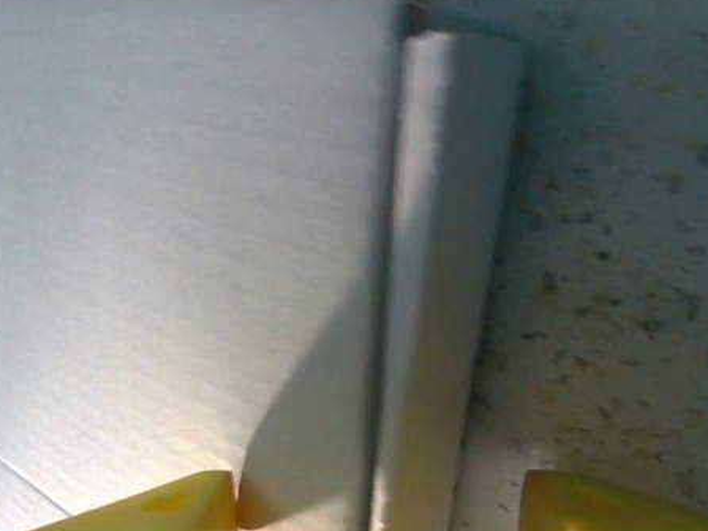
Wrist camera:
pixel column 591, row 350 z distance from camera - 89 millimetres
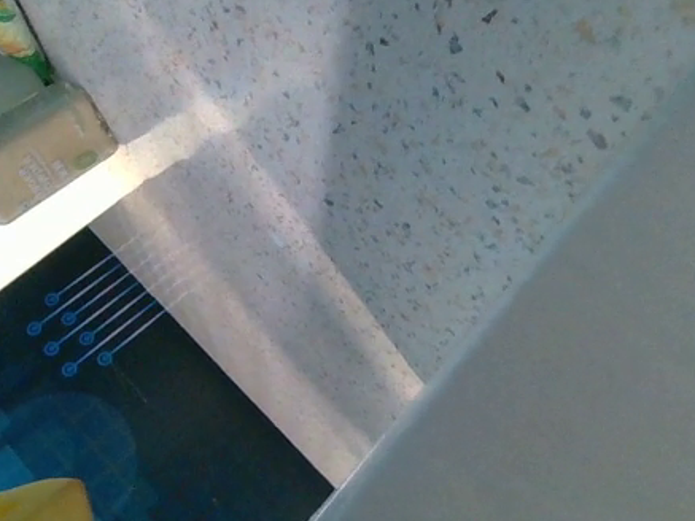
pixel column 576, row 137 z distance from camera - 118 millimetres
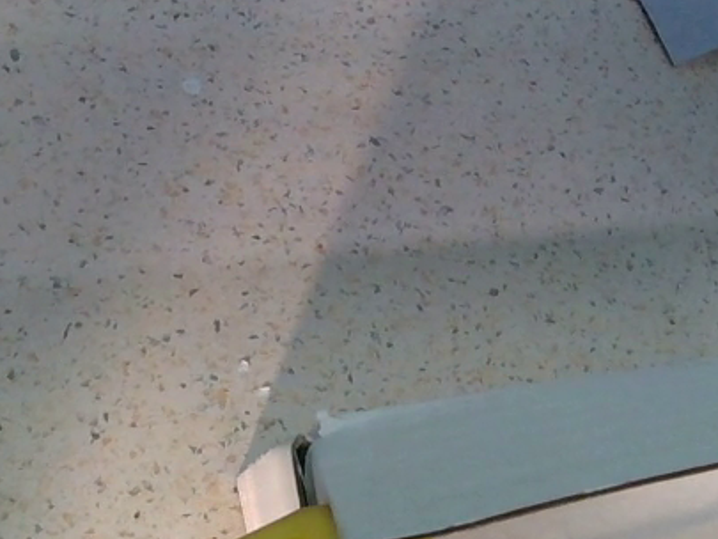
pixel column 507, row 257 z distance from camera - 271 millimetres
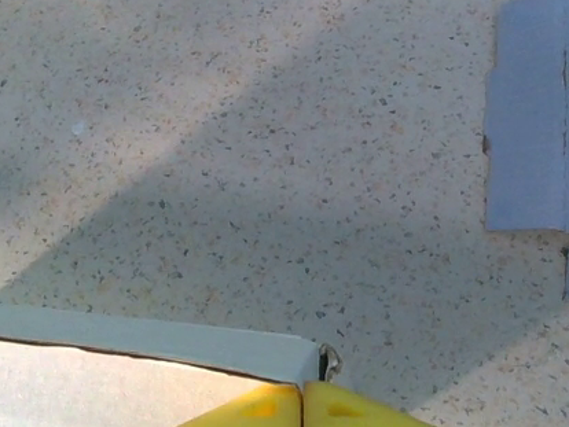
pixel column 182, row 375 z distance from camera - 100 millimetres
